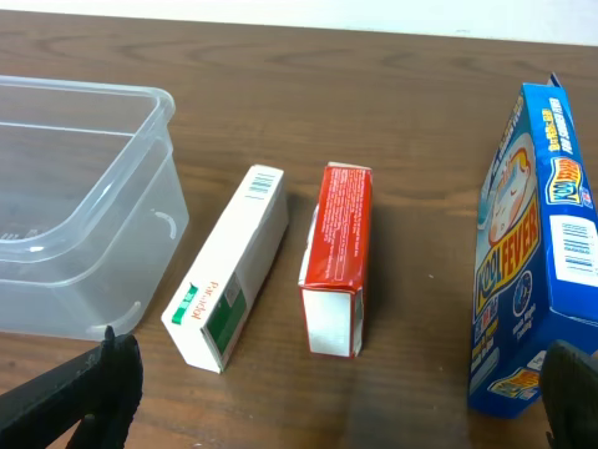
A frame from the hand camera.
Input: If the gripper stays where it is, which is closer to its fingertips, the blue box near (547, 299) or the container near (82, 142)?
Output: the blue box
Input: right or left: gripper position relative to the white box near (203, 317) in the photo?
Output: right
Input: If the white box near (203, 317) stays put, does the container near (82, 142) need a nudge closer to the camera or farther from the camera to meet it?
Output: closer
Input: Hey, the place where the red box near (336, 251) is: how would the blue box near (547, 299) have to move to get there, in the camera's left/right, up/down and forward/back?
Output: left by 7.3cm, then up by 1.3cm, then forward by 5.8cm
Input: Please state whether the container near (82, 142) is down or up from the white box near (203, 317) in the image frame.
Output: up
